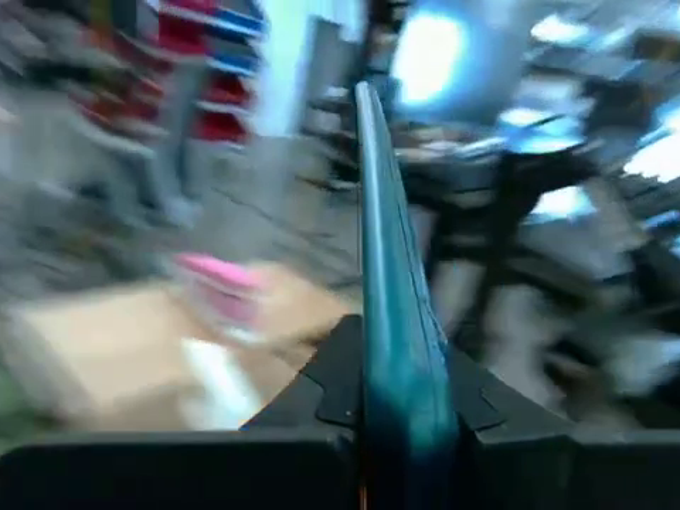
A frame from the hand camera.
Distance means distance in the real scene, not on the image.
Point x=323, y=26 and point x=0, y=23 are one hundred ninety-five centimetres apart.
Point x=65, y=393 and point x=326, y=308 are thirty-eight centimetres apart.
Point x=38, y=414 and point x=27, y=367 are six centimetres apart.
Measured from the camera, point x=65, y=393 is forty-two centimetres away.
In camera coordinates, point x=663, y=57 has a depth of two hundred seventy-one centimetres.
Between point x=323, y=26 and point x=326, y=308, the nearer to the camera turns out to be point x=326, y=308.
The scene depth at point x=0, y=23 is two hundred seventy-three centimetres.
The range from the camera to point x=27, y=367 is forty-four centimetres.
